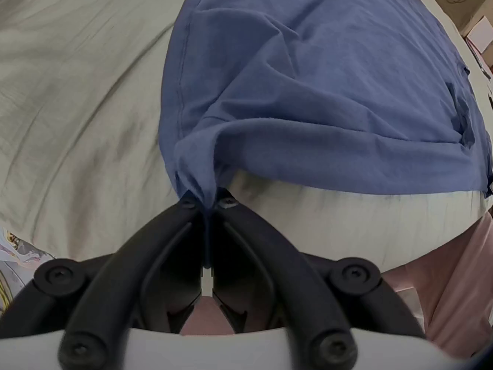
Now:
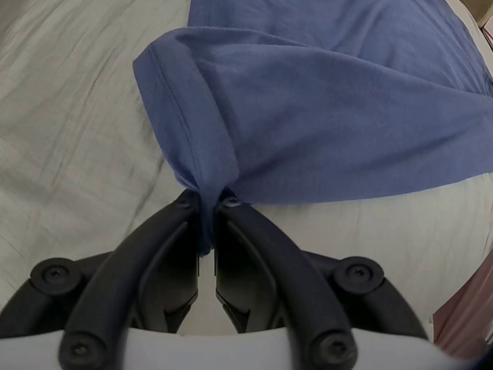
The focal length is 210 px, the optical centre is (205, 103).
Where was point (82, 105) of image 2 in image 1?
[112, 7]
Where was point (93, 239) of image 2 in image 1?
[100, 79]
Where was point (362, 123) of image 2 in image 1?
[315, 33]
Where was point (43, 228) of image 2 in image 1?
[56, 80]
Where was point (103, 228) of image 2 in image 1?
[112, 71]
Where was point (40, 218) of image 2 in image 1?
[56, 74]
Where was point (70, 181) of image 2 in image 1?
[93, 45]
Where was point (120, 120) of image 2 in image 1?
[141, 13]
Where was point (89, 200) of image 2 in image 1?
[106, 55]
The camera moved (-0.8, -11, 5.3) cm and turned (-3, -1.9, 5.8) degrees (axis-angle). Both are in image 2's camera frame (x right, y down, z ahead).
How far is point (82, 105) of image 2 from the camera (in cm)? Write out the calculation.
In image 1: (112, 7)
Lens distortion: too large to triangulate
Depth ≈ 15.3 cm
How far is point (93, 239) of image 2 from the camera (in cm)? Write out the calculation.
In image 1: (100, 79)
Lens distortion: too large to triangulate
Depth ≈ 10.9 cm
